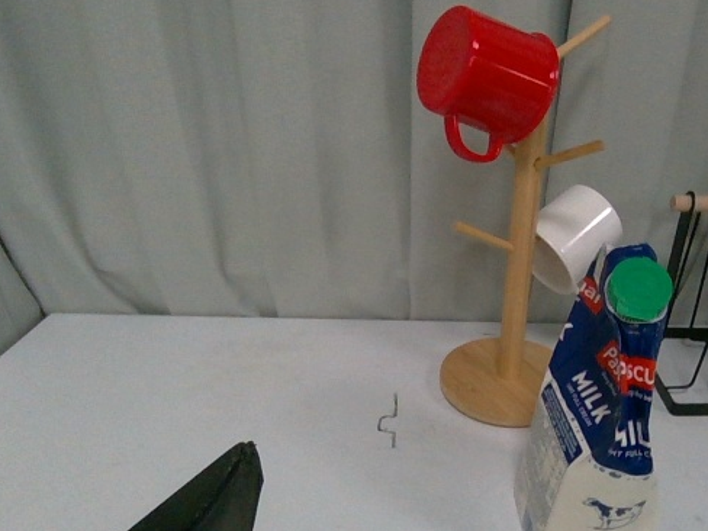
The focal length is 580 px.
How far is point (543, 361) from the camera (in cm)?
55.7
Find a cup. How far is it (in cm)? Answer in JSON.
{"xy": [486, 71], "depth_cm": 35.7}
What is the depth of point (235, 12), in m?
0.450
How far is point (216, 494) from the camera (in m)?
0.083
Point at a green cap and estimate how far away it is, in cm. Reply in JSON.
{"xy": [639, 292], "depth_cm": 28.1}
